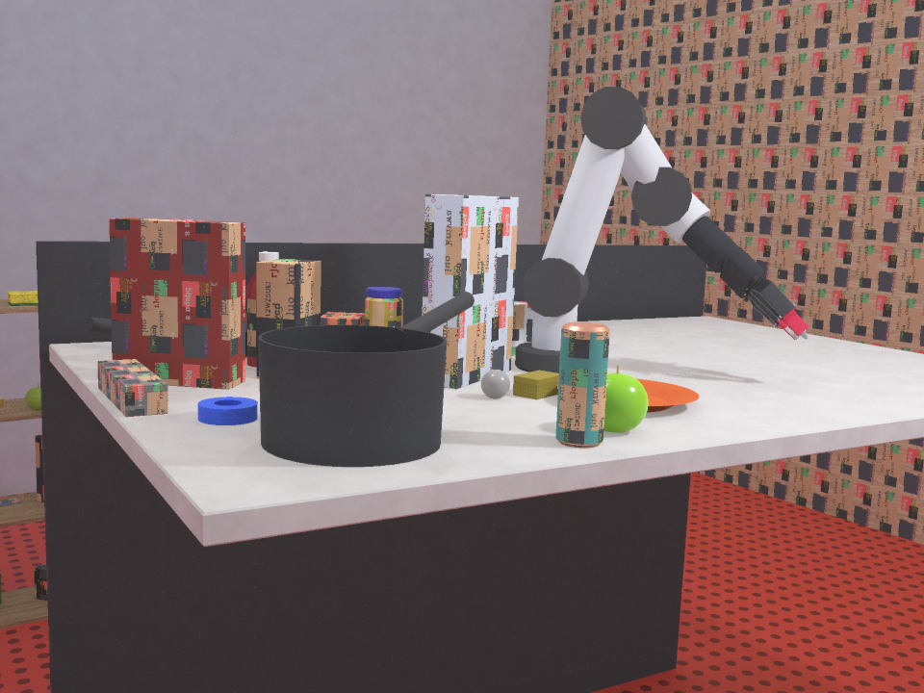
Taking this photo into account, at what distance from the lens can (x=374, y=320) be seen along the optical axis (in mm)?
1655

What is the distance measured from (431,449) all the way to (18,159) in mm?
3101

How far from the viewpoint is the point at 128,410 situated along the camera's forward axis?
1123 millimetres

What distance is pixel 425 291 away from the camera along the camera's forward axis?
1.356 metres

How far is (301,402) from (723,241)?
79.0cm

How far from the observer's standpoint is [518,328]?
1.652m

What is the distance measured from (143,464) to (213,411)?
12.2cm

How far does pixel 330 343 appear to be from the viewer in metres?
1.122

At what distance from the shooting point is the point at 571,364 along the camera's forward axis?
104.7cm

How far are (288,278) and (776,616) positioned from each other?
212.0 cm

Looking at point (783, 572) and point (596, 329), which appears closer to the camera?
point (596, 329)

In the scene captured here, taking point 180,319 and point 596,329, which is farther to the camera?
point 180,319

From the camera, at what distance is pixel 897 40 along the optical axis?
348.3 cm

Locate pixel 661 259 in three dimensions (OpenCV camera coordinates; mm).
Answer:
(473, -206, 2280)

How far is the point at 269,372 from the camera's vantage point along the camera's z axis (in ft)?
3.204

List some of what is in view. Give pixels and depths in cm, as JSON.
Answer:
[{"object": "can", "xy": [582, 384], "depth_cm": 104.5}]

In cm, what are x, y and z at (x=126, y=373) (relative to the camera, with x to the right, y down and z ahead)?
(-41.4, 3.4, 118.9)

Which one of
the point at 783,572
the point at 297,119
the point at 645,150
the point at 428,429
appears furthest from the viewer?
the point at 297,119
